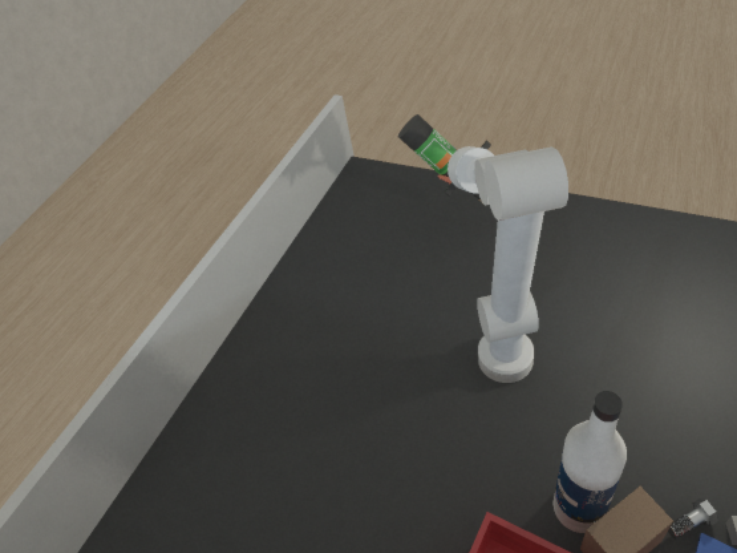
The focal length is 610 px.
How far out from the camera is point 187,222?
2755 millimetres

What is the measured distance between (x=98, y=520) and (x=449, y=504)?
0.540 m

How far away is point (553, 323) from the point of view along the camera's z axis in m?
1.105

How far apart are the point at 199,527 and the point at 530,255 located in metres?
0.642

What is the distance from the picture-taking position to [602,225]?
124.8cm

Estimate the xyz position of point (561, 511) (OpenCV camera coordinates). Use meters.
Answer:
(0.274, 0.331, 0.858)

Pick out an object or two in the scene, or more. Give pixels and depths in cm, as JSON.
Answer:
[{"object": "box", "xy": [626, 533], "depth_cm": 78.3}]

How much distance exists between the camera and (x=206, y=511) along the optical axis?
0.980 metres

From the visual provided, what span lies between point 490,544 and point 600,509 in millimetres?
168

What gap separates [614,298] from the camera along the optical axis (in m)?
1.121

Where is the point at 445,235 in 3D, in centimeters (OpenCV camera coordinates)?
(16.7, -8.8, 129.3)

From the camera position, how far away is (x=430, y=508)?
925 millimetres

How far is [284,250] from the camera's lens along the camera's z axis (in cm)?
132.7

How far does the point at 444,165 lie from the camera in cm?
118.1

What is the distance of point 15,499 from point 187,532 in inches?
9.35
